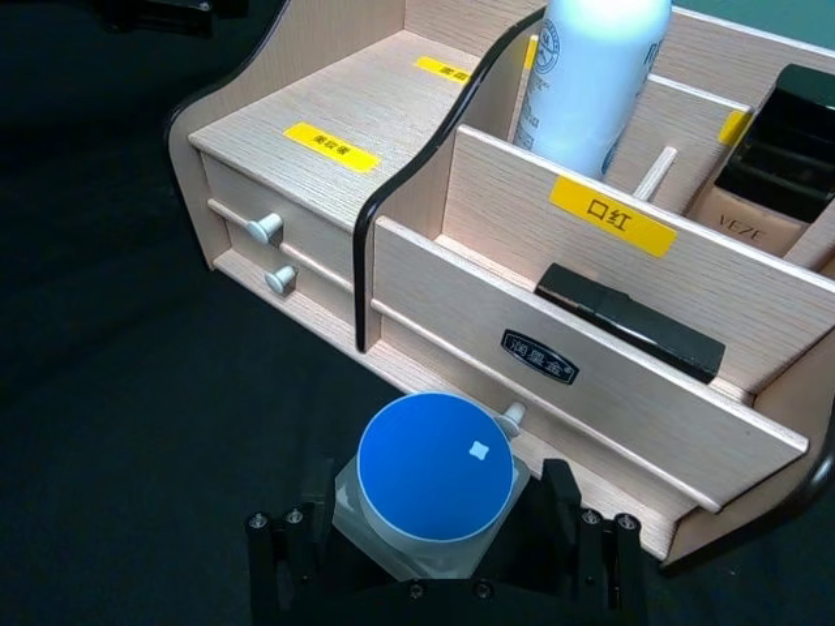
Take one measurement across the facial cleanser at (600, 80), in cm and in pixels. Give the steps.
Real size ≈ 4.1 cm
Edge pixels: (534, 62), (640, 91)
Apparent size = √((640 − 534)² + (91 − 62)²) = 110 px
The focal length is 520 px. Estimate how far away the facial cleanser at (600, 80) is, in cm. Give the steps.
Distance = focal length × real size ÷ apparent size = 520 × 4.1 ÷ 110 = 19.4 cm
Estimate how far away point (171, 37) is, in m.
0.480
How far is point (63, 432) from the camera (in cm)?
22.8
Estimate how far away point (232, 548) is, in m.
0.203
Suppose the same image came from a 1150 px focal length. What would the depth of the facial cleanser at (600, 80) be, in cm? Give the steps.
Distance = focal length × real size ÷ apparent size = 1150 × 4.1 ÷ 110 = 42.9 cm
